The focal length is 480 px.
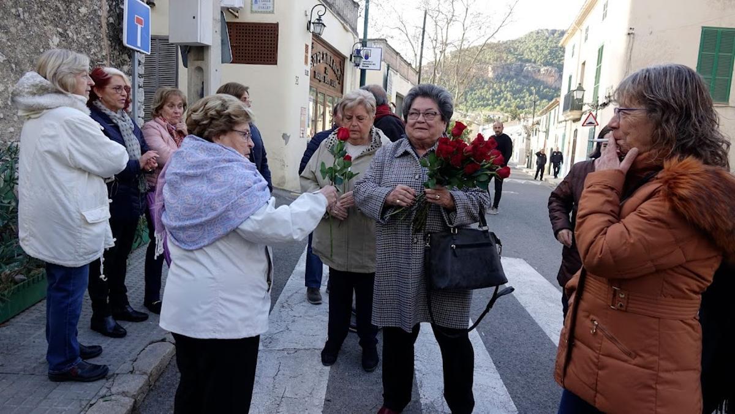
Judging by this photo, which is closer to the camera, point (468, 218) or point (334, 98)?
point (468, 218)

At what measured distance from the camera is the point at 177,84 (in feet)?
36.8

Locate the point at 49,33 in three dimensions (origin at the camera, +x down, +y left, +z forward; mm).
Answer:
(-1635, 3000, 4574)

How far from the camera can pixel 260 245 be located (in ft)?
7.25

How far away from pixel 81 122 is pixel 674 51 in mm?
21738

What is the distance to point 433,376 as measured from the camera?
3.55 meters

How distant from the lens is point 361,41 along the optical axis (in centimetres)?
1808

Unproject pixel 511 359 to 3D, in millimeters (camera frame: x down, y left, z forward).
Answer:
(1226, -1157, 3883)

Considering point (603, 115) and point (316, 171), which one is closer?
point (316, 171)

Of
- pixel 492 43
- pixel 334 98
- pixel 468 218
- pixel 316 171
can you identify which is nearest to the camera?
pixel 468 218

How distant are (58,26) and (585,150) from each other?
2418 centimetres

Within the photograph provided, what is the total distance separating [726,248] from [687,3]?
2164 centimetres

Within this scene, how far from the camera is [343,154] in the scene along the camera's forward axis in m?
2.97

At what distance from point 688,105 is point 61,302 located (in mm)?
3259

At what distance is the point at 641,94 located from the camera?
68.0 inches

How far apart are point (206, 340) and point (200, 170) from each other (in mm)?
752

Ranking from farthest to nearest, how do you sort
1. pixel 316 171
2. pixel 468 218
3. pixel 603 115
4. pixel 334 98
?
pixel 603 115
pixel 334 98
pixel 316 171
pixel 468 218

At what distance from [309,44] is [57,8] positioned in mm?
8386

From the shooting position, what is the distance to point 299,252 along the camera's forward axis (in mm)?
6742

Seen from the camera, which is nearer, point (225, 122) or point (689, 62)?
point (225, 122)

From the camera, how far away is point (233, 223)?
2002 millimetres

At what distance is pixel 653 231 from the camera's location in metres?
1.56

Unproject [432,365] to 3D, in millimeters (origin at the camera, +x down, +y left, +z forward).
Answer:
(1224, -500, 3744)
